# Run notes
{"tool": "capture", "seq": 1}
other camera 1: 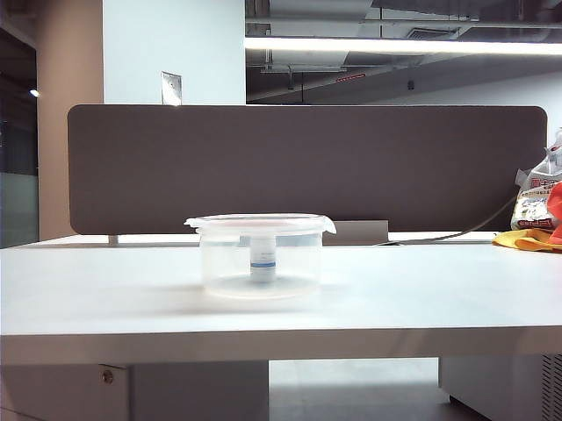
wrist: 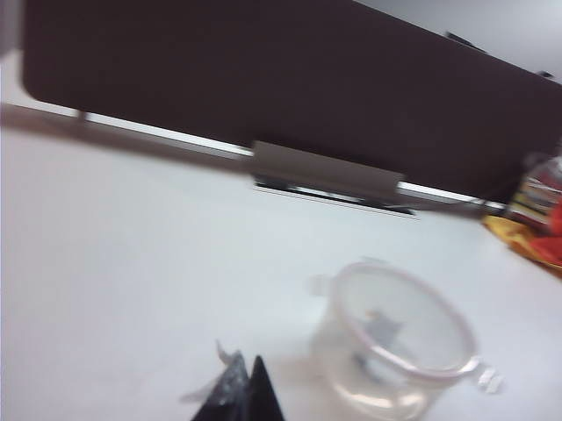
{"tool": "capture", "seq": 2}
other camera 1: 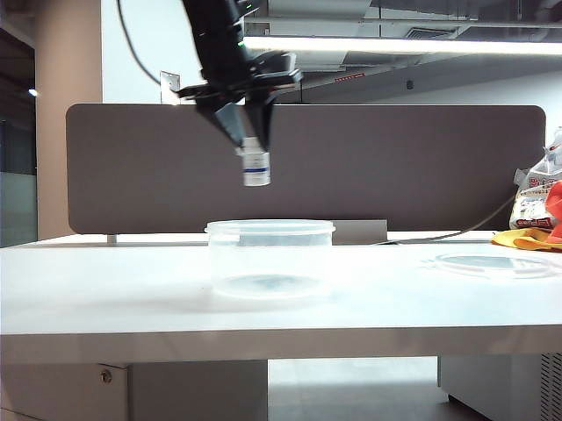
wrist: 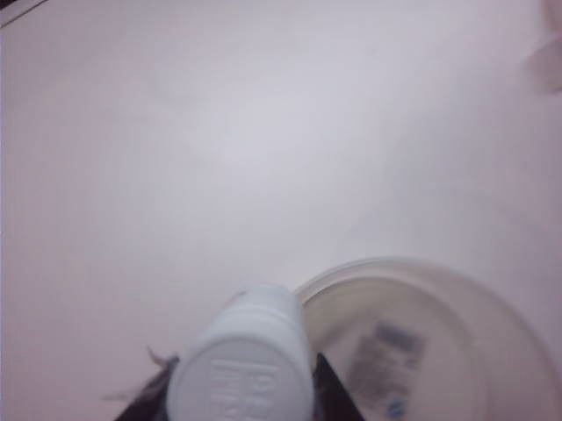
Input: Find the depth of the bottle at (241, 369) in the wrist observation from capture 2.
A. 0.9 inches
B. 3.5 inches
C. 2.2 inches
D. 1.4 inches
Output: B
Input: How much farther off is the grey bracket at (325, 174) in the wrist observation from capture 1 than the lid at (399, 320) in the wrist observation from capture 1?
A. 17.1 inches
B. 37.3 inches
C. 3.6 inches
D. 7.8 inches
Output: A
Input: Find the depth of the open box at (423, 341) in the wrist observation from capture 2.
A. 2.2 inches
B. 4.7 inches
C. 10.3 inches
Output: C
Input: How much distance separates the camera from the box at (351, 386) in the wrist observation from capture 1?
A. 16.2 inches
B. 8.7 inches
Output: A
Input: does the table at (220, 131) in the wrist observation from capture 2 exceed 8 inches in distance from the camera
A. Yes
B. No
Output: A
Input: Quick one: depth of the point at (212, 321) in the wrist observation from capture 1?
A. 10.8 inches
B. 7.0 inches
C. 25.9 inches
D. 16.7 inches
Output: D
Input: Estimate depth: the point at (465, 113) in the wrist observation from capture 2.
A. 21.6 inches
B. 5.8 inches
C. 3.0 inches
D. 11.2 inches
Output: D
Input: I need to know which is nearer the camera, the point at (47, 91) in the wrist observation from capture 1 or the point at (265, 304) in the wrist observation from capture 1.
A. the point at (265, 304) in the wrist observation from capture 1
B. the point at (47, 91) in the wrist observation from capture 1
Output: A
